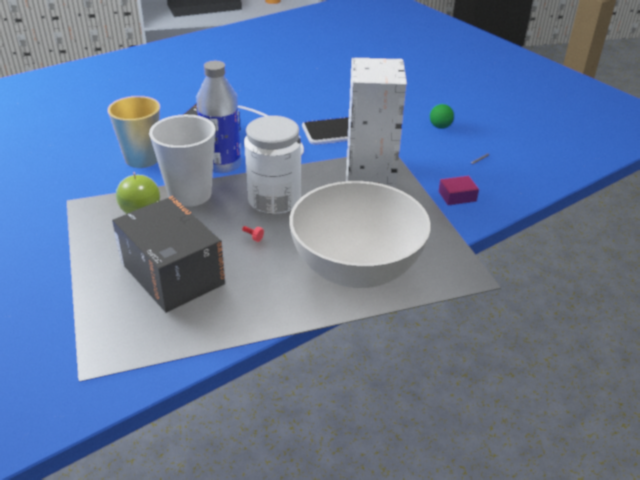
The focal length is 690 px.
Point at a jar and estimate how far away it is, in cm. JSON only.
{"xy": [273, 164], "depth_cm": 93.4}
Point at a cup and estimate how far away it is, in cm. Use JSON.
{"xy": [185, 161], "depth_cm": 94.5}
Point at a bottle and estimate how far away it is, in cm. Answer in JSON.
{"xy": [221, 116], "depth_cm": 101.8}
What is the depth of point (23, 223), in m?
0.968
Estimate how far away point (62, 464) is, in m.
0.693
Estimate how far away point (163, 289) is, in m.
0.809
